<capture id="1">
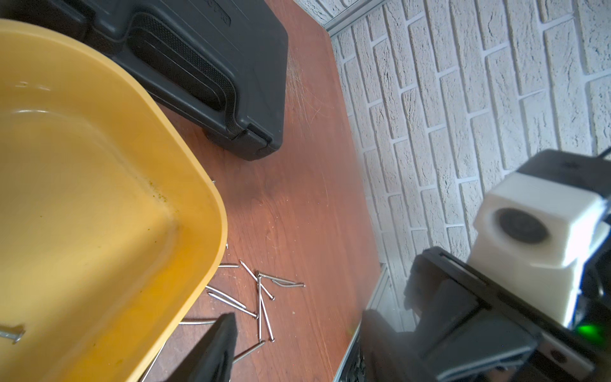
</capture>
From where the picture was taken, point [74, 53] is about 115 mm away.
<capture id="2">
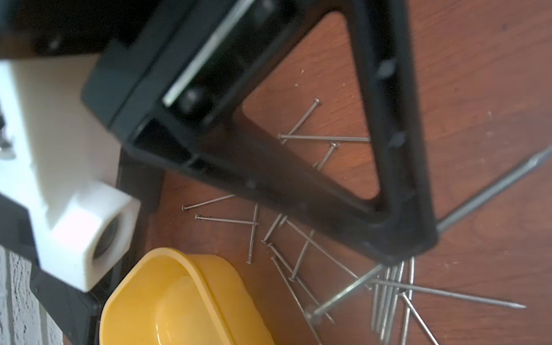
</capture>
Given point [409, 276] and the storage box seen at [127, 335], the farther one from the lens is the storage box seen at [127, 335].
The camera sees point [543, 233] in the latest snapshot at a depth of 174 mm.
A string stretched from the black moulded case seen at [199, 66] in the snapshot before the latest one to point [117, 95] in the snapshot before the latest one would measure 81 mm.
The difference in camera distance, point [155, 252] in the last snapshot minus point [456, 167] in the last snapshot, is 36 mm.
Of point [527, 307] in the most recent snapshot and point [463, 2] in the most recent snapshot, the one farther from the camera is point [463, 2] in the most recent snapshot.
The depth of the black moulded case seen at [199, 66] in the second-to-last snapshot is 196 mm.
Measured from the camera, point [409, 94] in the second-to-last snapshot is 579 mm away.
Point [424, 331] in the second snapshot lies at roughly 192 mm from the camera.
